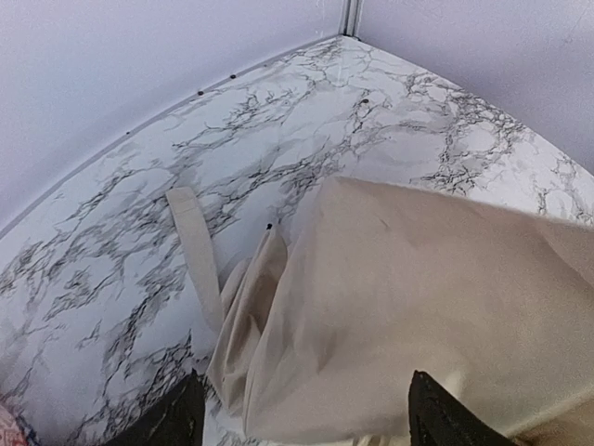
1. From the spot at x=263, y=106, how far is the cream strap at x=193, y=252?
Approx. 24.4 cm.
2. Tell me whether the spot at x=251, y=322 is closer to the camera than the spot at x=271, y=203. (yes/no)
Yes.
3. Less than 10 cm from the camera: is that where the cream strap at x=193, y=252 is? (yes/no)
No.
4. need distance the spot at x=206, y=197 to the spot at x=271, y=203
Approx. 7.1 cm.
